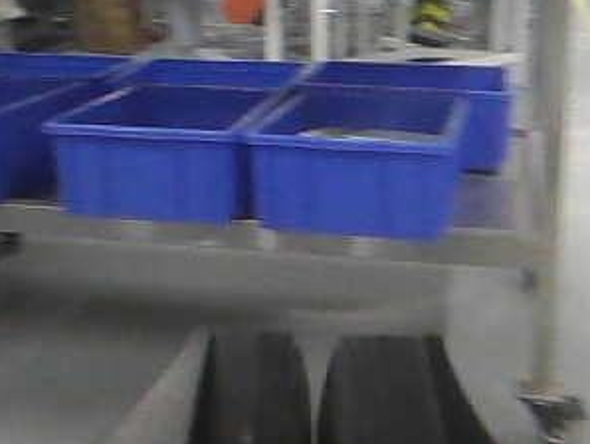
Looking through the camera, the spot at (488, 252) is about 1.65 m away.
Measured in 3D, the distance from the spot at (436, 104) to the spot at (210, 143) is 0.55 m.
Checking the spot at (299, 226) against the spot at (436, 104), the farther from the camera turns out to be the spot at (436, 104).
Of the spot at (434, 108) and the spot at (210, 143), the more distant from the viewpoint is the spot at (434, 108).
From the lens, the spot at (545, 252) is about 1.63 m away.
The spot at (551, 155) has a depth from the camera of 1.60 m.
